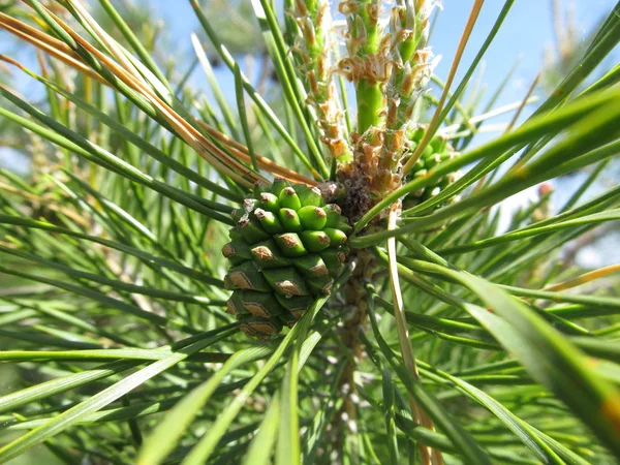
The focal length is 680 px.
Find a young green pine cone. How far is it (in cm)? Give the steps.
Pixel: (282, 255)
Opposite edges: (251, 334), (311, 187)
Span in the image = sqrt((311 - 251)^2 + (334 - 187)^2) = 159 px
Physical span ≈ 3.2 cm
Depth = focal length * physical span / span in the image = 680 * 3.2 / 159 = 13.7 cm
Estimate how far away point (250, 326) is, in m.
0.140
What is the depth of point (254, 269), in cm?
13.7
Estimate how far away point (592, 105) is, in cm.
8.0
